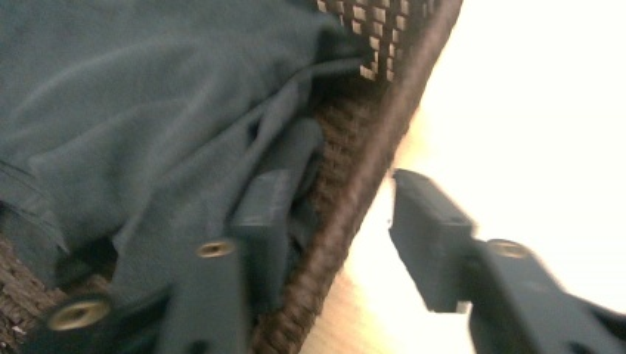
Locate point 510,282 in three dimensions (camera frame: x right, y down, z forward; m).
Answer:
(0.036, 0.019, 0.058)

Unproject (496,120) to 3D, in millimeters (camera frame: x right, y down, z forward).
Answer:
(132, -40, 228)

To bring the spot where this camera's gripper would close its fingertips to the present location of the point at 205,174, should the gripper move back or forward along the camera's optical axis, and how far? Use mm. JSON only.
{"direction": "forward", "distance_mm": 50}

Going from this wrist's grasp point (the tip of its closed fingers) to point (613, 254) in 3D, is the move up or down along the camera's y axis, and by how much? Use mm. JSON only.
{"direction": "down", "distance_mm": 40}

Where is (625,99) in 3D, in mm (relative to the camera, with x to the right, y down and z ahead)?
(223, -55, 228)

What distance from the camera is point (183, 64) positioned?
0.19 meters

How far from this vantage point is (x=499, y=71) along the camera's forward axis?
9.60 inches

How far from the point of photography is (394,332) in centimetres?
18.6

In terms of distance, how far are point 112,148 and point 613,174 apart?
311mm

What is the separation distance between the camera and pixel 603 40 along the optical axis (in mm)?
249

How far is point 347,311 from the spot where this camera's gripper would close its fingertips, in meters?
0.11

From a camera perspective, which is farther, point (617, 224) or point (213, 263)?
point (617, 224)

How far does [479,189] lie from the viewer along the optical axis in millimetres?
211

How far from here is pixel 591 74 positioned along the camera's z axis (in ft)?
0.78

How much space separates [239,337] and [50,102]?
0.23m

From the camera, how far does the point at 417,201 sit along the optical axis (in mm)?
84

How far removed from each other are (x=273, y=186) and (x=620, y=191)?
0.773 ft

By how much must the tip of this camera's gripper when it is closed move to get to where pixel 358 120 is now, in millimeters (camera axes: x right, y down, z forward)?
(23, -46, 112)

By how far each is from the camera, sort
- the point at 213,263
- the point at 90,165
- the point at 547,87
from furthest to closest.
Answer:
the point at 547,87
the point at 90,165
the point at 213,263

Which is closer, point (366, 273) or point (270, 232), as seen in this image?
point (270, 232)

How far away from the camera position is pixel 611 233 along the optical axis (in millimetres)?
195

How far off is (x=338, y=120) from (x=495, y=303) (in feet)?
0.60

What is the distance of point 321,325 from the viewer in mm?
190

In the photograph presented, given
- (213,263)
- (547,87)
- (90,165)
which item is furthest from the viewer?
(547,87)

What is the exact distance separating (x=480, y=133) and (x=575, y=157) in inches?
2.43

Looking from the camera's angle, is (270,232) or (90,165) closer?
(270,232)

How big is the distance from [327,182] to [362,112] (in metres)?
0.06
